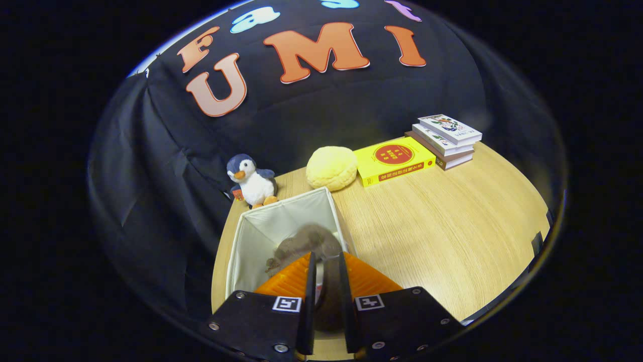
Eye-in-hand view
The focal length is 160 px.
camera proximity the spot at pixel (203, 214) vs the open storage box at (251, 231) ... The open storage box at (251, 231).
farther from viewpoint the spot at pixel (223, 267) vs the spot at pixel (369, 121) ... The spot at pixel (369, 121).
dist the open storage box at (251, 231) to the spot at pixel (217, 120) ... 63.3 centimetres.
camera depth of the spot at pixel (350, 275) ... 9.6 centimetres.
